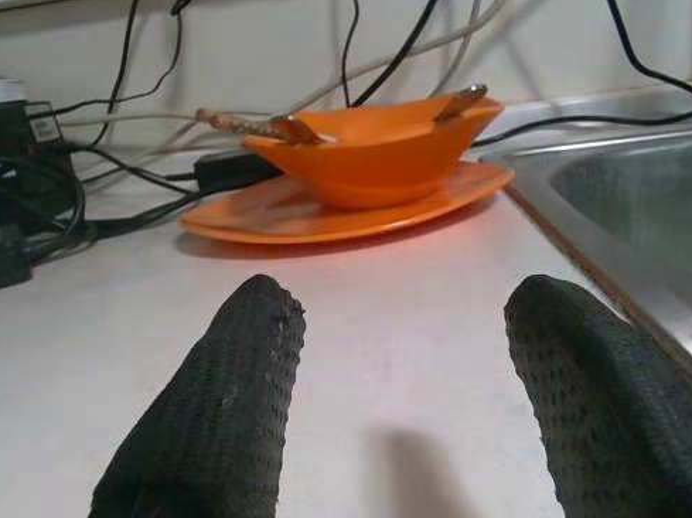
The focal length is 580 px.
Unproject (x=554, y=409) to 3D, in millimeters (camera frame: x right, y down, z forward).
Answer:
(30, 22, 81)

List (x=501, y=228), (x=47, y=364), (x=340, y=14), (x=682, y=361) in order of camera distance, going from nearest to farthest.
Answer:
(x=682, y=361), (x=47, y=364), (x=501, y=228), (x=340, y=14)

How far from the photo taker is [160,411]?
66mm

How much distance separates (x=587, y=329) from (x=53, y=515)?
160 millimetres

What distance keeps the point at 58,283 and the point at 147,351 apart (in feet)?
0.512

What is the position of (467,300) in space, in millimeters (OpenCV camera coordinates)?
(53, 19, 246)

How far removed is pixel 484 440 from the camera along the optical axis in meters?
0.159

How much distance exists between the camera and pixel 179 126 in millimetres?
601

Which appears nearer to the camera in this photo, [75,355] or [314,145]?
[75,355]

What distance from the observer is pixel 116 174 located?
1.975 feet

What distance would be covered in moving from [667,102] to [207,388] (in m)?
0.622

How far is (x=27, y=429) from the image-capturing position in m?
0.207

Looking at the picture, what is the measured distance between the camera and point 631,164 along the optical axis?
487mm

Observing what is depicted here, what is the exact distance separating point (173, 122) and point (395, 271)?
1.295 feet

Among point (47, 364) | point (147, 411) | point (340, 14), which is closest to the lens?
point (147, 411)

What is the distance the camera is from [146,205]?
530 mm

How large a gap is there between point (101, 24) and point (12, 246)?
302mm

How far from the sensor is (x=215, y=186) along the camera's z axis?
1.771ft

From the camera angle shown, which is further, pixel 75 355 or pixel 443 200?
pixel 443 200

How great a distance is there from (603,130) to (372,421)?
19.52 inches

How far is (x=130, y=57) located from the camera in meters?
0.589

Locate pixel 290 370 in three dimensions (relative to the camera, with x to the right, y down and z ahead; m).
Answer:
(-0.009, 0.018, 0.093)

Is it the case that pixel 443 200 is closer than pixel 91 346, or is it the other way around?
pixel 91 346
